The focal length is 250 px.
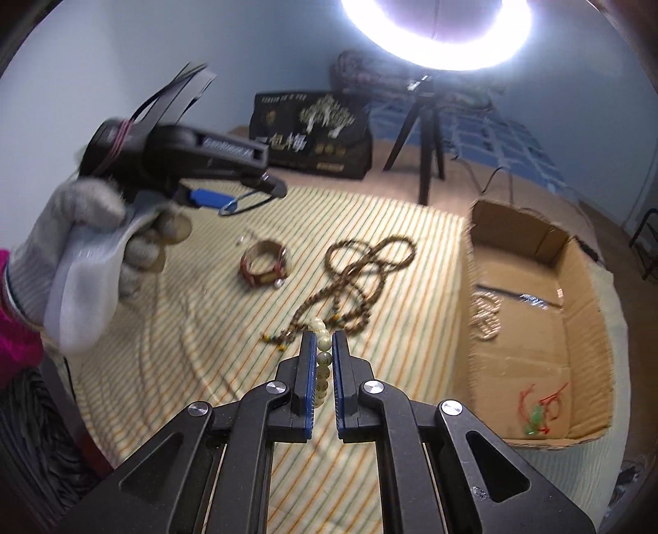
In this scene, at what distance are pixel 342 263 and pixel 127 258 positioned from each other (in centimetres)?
21.4

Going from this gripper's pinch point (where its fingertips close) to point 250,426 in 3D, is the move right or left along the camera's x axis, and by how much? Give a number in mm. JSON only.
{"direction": "left", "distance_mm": 20}

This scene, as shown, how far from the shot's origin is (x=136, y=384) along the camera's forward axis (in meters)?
0.20

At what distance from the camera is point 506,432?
0.463 ft

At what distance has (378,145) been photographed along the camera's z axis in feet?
1.69

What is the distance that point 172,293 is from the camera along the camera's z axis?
0.27 metres

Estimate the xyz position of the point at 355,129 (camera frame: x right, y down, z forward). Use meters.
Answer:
(0.050, -0.229, 0.355)

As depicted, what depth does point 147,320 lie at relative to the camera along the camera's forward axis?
9.78 inches

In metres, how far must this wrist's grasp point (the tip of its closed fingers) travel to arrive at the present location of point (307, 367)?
0.04

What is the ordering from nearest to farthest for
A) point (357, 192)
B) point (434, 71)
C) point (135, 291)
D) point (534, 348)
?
point (135, 291) < point (534, 348) < point (434, 71) < point (357, 192)

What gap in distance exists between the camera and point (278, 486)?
0.14 m

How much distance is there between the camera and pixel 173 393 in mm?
193

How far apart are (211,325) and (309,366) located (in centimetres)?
19.1

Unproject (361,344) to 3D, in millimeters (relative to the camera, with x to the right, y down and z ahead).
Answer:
(34, 63, 219)

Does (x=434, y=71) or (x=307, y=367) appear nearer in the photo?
(x=307, y=367)

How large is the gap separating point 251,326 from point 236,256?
10.5 centimetres

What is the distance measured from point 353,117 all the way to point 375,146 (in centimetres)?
17.9

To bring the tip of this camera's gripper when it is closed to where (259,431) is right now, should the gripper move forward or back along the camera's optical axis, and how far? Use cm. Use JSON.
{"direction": "back", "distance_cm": 7.6}

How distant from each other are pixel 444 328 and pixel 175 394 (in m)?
0.27

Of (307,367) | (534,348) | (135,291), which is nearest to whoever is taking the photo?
(307,367)

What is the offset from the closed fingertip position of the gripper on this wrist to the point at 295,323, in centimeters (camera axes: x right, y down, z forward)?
(-2.8, 1.1, 10.5)

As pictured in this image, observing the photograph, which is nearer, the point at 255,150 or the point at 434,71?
the point at 255,150

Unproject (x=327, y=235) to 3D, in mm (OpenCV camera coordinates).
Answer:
(4, -47, 315)

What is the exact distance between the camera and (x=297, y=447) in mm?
164

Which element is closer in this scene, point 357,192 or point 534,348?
point 534,348

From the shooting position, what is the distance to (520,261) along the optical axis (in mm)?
257

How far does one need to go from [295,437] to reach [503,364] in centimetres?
21.7
